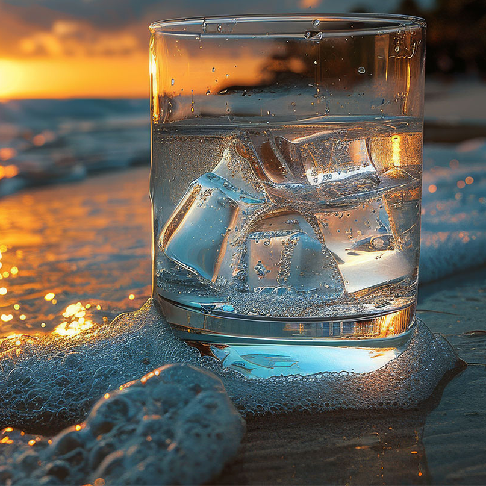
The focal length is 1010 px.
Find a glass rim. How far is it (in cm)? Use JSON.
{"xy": [302, 20], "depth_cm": 29.8}
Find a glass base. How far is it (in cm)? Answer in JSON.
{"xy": [292, 339], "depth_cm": 29.9}
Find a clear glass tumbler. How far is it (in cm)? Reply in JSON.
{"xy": [287, 177], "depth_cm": 31.0}
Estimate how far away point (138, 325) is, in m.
0.337
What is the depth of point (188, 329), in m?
0.310
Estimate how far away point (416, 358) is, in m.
0.325
